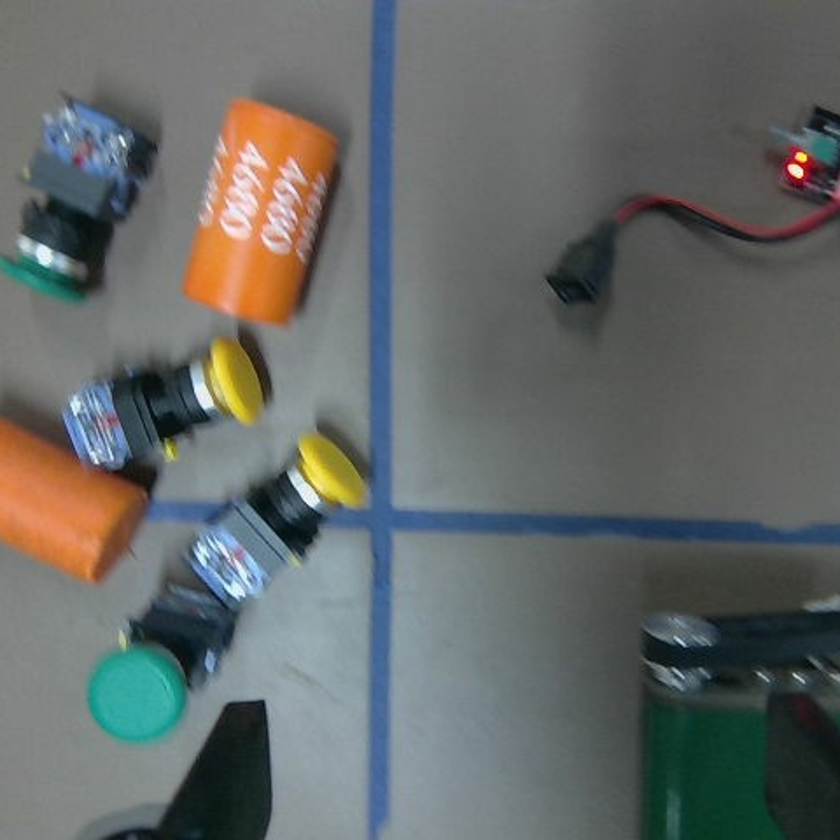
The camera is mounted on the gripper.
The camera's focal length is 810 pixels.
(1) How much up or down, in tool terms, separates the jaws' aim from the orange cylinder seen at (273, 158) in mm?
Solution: Up by 141 mm
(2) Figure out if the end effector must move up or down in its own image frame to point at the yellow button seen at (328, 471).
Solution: Up
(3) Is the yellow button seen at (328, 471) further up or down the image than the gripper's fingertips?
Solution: Up
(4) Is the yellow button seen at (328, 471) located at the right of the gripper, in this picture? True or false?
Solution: False
